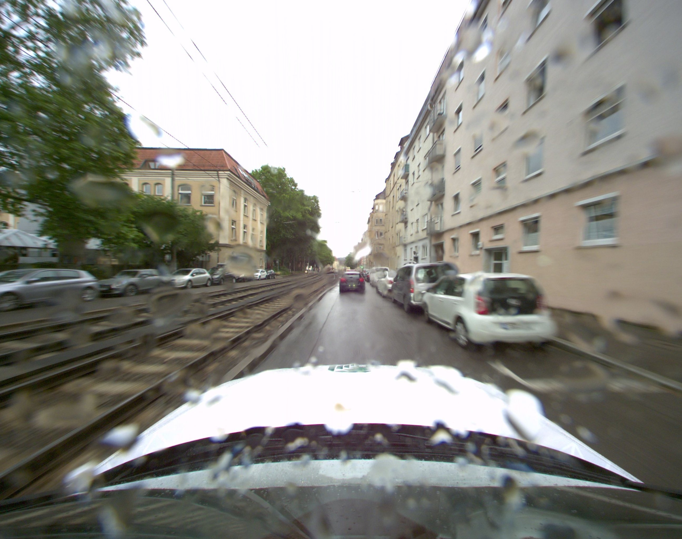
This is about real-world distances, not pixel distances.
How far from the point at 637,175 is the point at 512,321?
5287 mm

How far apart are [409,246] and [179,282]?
22270mm

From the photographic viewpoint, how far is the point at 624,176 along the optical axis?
252 inches

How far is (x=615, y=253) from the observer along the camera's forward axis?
656cm

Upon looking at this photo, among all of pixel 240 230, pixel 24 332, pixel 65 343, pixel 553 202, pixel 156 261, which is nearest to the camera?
pixel 65 343

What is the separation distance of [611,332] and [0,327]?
13.2 metres

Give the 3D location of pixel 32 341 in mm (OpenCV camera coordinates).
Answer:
(-6471, 1493, 5271)

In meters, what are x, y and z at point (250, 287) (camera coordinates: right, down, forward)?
(-7.39, 1.46, 19.81)

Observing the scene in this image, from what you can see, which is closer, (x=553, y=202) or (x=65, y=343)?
(x=65, y=343)

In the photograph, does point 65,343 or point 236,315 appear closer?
point 65,343

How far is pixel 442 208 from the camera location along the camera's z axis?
63.1 ft

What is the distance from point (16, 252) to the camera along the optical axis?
17.7 meters

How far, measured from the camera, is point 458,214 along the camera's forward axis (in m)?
16.1

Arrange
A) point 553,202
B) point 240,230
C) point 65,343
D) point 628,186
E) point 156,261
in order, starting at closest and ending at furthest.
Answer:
1. point 65,343
2. point 628,186
3. point 553,202
4. point 156,261
5. point 240,230

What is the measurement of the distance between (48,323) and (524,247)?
15.2 metres

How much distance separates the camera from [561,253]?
8.21 meters

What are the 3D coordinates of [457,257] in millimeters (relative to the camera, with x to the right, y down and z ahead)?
(7076, -677, 16165)

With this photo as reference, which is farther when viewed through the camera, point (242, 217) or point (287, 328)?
point (242, 217)

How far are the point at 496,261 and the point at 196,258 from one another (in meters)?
28.1

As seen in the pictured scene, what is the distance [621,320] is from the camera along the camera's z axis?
6.36 m

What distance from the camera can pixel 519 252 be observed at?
10.2 metres

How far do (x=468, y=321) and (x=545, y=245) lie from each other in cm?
650

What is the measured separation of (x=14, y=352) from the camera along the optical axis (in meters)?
4.14
